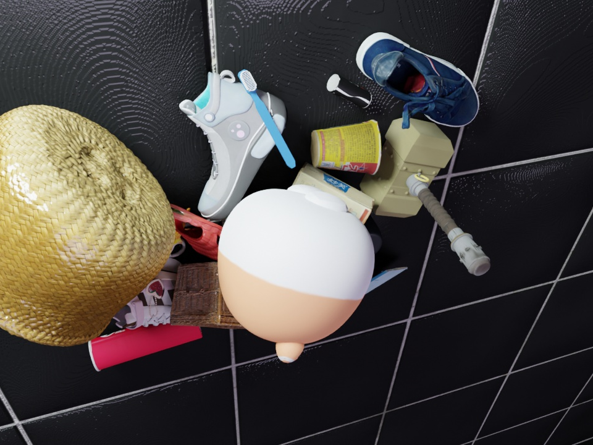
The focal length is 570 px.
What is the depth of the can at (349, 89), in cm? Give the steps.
Edges: (327, 80), (371, 101)
Real span across the view ≈ 8.5 cm
Span in pixels = sqrt((371 - 327)^2 + (101 - 80)^2) = 49 px
Distance from the camera = focal length * real span / span in pixels = 570 * 8.5 / 49 = 98.9 cm
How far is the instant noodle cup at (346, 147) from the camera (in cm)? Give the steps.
Edges: (310, 147), (381, 147)
Real span across the view ≈ 12.8 cm
Span in pixels = 381 - 310 = 71 px
Distance from the camera = focal length * real span / span in pixels = 570 * 12.8 / 71 = 102.8 cm
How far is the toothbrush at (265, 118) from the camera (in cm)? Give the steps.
Edges: (242, 70), (294, 167)
Real span across the view ≈ 17.1 cm
Span in pixels = sqrt((294 - 242)^2 + (167 - 70)^2) = 110 px
Distance from the camera = focal length * real span / span in pixels = 570 * 17.1 / 110 = 88.6 cm
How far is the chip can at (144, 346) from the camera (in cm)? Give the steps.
Edges: (91, 361), (198, 327)
Real span across the view ≈ 23.8 cm
Span in pixels = sqrt((198 - 91)^2 + (361 - 327)^2) = 112 px
Distance from the camera = focal length * real span / span in pixels = 570 * 23.8 / 112 = 121.1 cm
